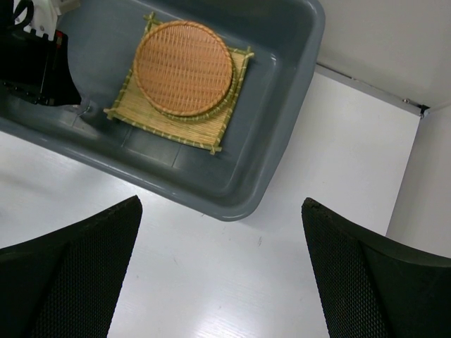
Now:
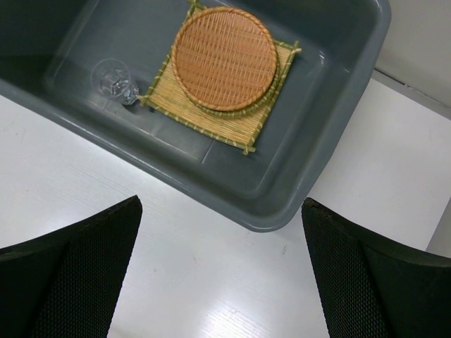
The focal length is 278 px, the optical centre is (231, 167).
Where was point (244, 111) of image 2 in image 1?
[207, 114]
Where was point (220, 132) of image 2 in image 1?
[187, 136]
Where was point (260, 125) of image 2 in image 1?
[224, 126]
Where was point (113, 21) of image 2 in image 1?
[73, 42]
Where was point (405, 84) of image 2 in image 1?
[352, 78]
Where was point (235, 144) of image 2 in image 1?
[202, 145]
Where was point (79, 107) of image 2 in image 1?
[47, 126]
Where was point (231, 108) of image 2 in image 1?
[194, 113]
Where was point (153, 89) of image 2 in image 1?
[119, 102]
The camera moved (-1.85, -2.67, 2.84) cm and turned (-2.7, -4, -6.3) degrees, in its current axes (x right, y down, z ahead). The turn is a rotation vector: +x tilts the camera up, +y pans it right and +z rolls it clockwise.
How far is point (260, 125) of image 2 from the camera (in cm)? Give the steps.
In image 1: (224, 126)
Lens distortion: small
Corrected for the turn = (224, 126) rotated by (2.7, 4, 6.3) degrees = (249, 113)
Disparity in y = 113 - 125 = -12 px
Pixels from centre = 113 - 167 = -54 px
Depth = (focal length * move down - pixels from centre * move ahead) / disparity = (278 * (-2.67) - (-54) * 2.84) / (-12) = (-742.26 - (-153.36)) / (-12) = -588.9 / (-12) = 49.1 cm
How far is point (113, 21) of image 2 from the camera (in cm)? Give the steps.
In image 1: (73, 42)
Lens distortion: small
Corrected for the turn = (73, 42) rotated by (2.7, 4, 6.3) degrees = (109, 15)
Disparity in y = 15 - 21 = -6 px, too small to triangulate
Estimated depth ≈ 50.9 cm
